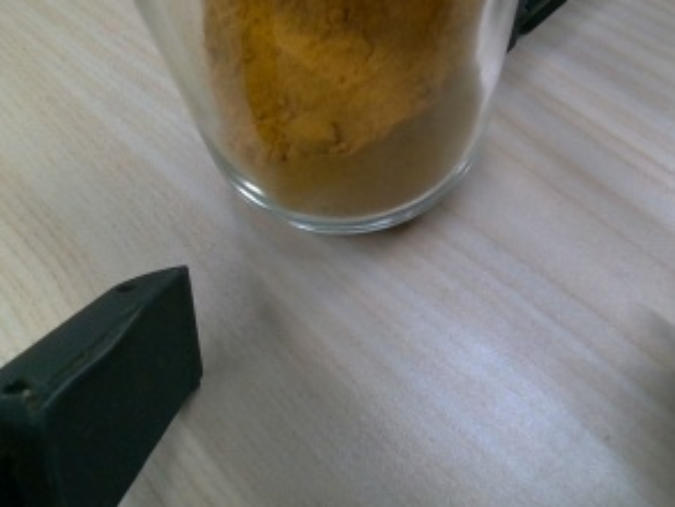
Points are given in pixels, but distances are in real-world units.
Estimate the distance that separates the spot at pixel (431,434) and the spot at pixel (107,339).
Answer: 77 millimetres
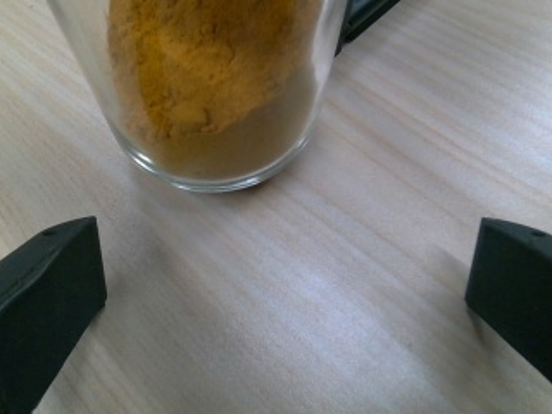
Estimate the distance that separates the spot at pixel (99,351) and the spot at pixel (521,392).
Answer: 130 millimetres
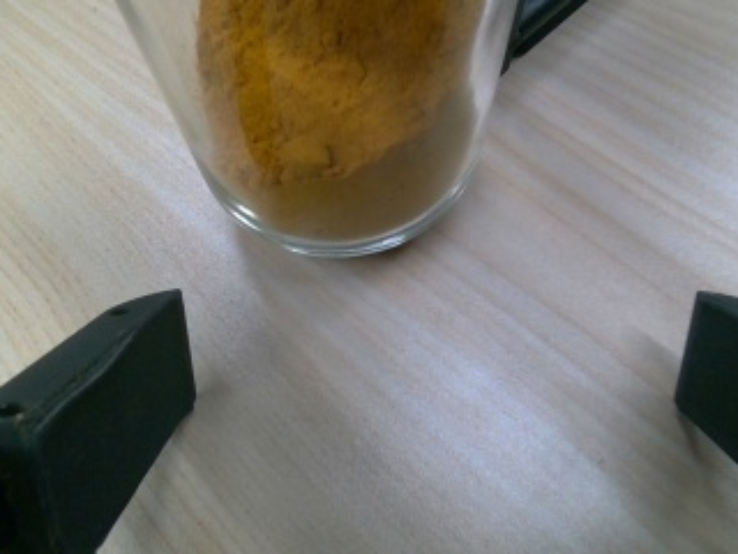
Estimate the distance that separates the spot at pixel (420,407) and the spot at pixel (672,347).
Answer: 69 millimetres
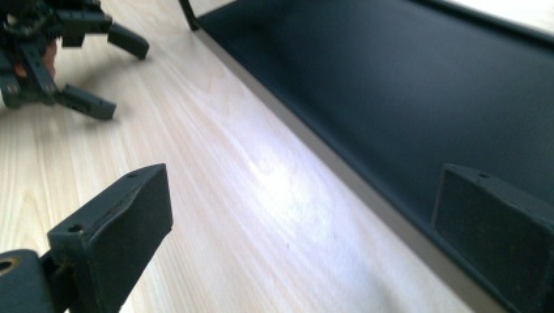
Estimate the distance that separates the spot at pixel (303,170) and the spot at pixel (62,35).
Answer: 268 millimetres
